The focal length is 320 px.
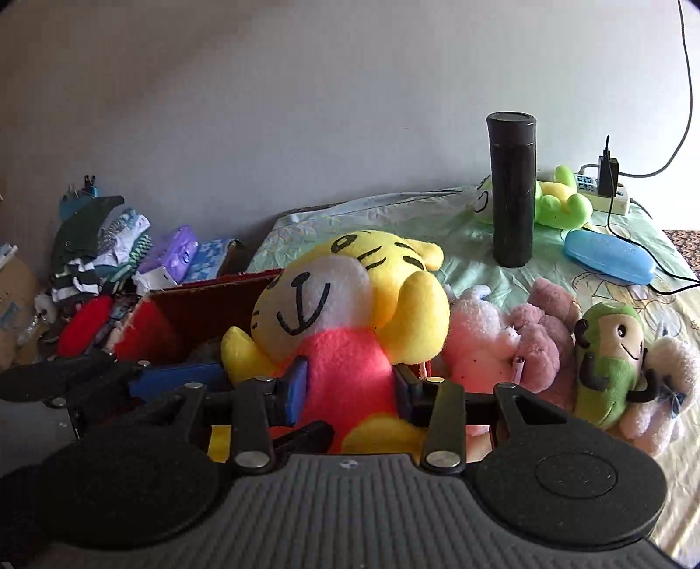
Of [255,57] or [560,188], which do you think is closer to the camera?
[560,188]

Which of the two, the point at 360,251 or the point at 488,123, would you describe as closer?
the point at 360,251

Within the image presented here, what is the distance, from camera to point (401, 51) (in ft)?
1.50

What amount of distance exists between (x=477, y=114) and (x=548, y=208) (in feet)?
0.78

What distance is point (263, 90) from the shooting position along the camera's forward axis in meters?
0.53

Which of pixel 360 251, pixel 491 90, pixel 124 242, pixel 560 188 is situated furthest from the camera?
pixel 124 242

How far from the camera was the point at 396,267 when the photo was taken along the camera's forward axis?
0.514 ft

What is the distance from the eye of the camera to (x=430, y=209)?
553 millimetres

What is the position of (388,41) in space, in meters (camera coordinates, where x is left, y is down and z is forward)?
(-0.066, -0.418, 0.448)

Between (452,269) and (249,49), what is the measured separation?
535 millimetres

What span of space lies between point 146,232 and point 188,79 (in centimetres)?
40.4

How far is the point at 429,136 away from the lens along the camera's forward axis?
55.5 centimetres

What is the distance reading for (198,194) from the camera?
27.62 inches

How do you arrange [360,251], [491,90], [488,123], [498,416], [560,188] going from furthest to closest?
[491,90], [560,188], [488,123], [360,251], [498,416]

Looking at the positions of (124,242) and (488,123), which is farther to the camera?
(124,242)

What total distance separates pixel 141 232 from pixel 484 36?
0.83 meters

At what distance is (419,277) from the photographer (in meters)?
0.14

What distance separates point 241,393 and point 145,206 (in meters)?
0.88

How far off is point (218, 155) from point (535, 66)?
66.4 centimetres

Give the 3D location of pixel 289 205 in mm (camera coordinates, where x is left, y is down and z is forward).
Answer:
(134, -172, 694)

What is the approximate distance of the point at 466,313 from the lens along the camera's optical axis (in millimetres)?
277

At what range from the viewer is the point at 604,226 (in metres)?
0.41

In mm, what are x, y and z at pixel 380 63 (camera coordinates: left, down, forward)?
(-52, -388, 478)
